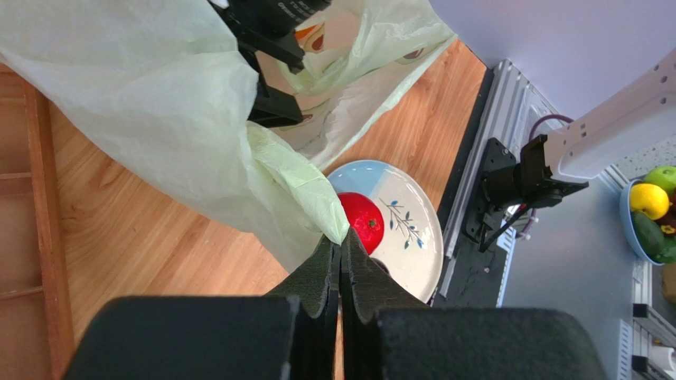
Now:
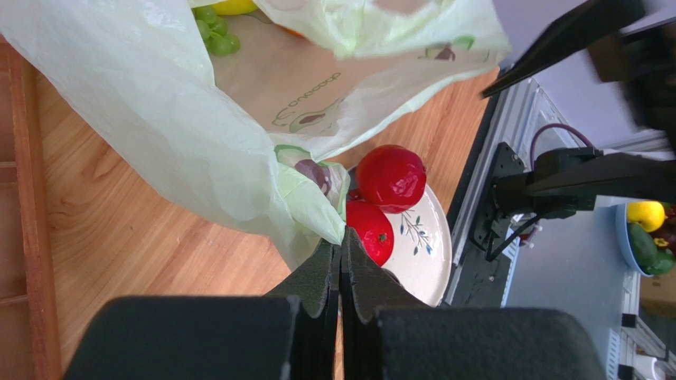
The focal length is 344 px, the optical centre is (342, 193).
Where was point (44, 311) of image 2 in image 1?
[57, 300]
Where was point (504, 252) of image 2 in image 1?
[498, 244]
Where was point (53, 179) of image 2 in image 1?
[64, 189]
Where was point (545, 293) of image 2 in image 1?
[546, 284]
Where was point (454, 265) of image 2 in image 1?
[447, 257]
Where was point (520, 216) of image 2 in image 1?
[516, 208]
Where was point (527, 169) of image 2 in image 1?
[517, 161]
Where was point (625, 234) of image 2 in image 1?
[629, 223]
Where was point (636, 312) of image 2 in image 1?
[649, 302]
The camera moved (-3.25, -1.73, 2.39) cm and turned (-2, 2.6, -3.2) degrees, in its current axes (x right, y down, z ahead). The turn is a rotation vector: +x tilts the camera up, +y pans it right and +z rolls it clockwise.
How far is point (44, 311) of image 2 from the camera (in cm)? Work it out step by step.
In image 1: (57, 300)
Lens distortion: small
With the camera's turn undone = (57, 300) rotated by (2, -2.6, 3.2) degrees = (27, 274)
Disparity in y = 274 - 311 = -37 px
Pixels from centre = 274 - 193 = 81 px
Depth = (focal length * move down - pixels from centre * move ahead) / disparity = (344 * (-1.73) - 81 * 2.39) / (-37) = (-595.12 - 193.59) / (-37) = -788.71 / (-37) = 21.3 cm
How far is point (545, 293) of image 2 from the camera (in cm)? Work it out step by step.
In image 1: (546, 284)
Lens distortion: small
With the camera's turn undone = (546, 284) rotated by (2, -2.6, 3.2) degrees = (519, 280)
Disparity in x = 519 - 545 = -26 px
Pixels from centre = 519 - 342 = 177 px
Depth = (focal length * move right - pixels from centre * move ahead) / disparity = (344 * (-3.25) - 177 * 2.39) / (-26) = (-1118 - 423.03) / (-26) = -1541.03 / (-26) = 59.3 cm
